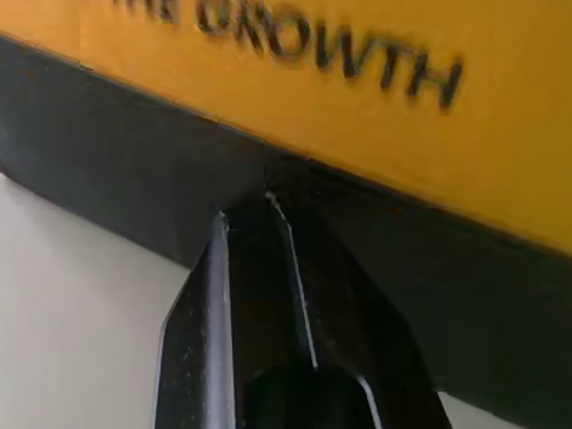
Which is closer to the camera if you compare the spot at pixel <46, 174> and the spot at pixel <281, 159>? spot at pixel <281, 159>
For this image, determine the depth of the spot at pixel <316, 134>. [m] 0.071
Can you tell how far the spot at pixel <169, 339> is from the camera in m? 0.066
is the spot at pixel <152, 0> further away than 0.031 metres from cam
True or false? True.
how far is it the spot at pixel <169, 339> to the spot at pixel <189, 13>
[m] 0.040
